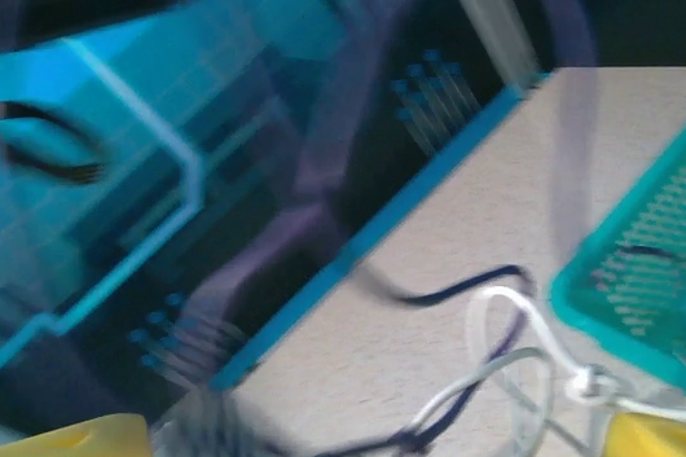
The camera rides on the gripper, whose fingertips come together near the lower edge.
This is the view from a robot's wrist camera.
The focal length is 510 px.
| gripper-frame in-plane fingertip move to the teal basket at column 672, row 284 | Right 0.248 meters, then down 0.135 meters |
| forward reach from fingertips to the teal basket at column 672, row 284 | 0.293 meters |
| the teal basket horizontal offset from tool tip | Right 0.248 meters |
